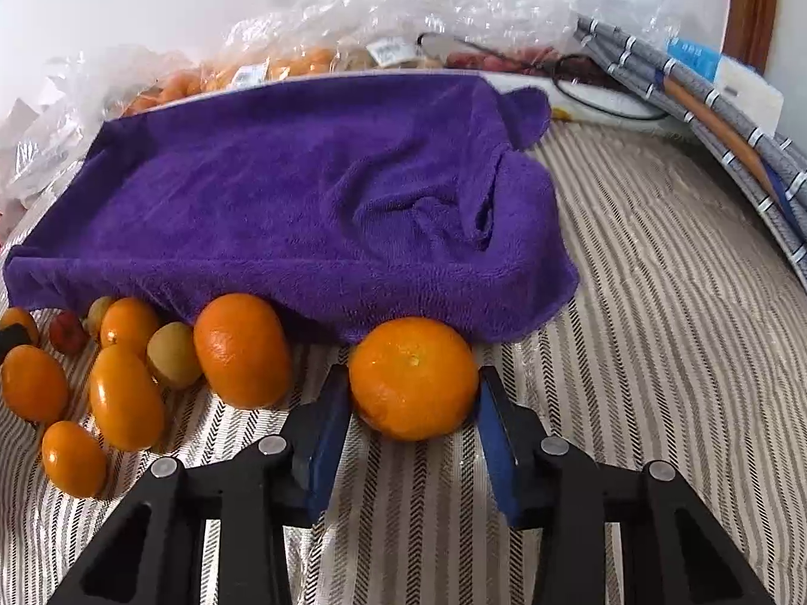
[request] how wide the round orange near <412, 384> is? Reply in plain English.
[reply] Just about 3.9cm.
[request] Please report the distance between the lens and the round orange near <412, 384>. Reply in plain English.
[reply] 10.0cm from the camera.
